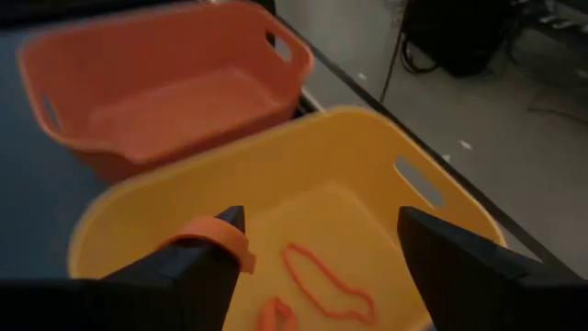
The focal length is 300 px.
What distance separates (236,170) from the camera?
197mm

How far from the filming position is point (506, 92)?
1.90m

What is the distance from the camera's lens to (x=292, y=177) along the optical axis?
0.24 m

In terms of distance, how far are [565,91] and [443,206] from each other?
2.51m

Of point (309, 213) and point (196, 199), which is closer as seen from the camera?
point (196, 199)

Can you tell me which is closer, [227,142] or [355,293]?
[355,293]

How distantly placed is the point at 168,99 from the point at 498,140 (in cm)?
181.3

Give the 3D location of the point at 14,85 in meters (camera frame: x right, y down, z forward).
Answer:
(-0.292, -0.083, 0.305)

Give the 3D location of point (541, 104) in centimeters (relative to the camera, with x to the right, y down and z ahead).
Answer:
(154.5, -39.4, 186.2)

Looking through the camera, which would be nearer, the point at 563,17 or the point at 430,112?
the point at 430,112

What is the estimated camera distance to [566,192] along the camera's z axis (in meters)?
1.44

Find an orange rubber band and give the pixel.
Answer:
(216,233)

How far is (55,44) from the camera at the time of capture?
0.786ft

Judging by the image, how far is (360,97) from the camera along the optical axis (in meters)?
1.75

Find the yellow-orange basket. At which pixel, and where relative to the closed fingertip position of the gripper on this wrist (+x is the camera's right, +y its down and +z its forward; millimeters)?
(432, 192), offset (85, 0, 101)

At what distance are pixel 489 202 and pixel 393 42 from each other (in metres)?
1.34

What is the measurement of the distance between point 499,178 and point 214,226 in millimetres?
1714

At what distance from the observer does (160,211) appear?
180mm

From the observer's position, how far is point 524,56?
2130 millimetres
